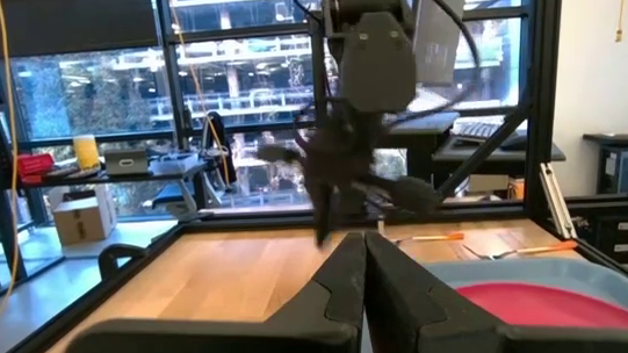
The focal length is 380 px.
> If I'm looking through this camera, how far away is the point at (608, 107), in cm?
243 cm.
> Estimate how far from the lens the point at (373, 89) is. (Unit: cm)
30 cm.
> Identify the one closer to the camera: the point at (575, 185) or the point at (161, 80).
The point at (575, 185).
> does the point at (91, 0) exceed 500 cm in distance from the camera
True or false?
False.
